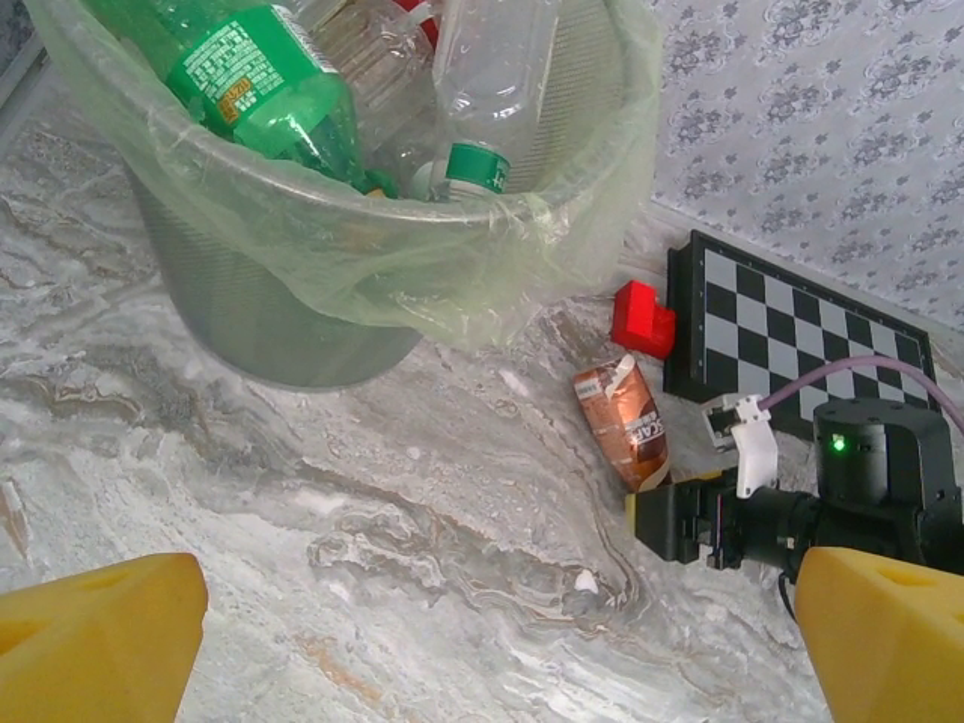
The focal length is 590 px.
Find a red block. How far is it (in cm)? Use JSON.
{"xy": [643, 327], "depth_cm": 57.5}
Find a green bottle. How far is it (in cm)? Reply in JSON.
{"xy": [243, 67], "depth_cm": 21.7}
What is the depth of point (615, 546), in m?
0.51
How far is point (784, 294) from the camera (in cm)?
65.3
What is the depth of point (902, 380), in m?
0.68
